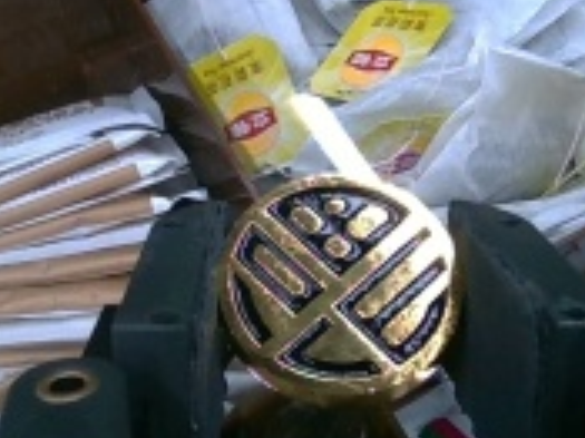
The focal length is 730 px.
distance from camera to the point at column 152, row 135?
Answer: approximately 17.1 cm
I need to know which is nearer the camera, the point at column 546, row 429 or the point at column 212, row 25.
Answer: the point at column 546, row 429
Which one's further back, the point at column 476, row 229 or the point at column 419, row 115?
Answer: the point at column 419, row 115
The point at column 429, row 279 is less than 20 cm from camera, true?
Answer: yes
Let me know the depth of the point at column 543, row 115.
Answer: approximately 15.8 cm
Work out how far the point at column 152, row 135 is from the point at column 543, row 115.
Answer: approximately 8.8 cm
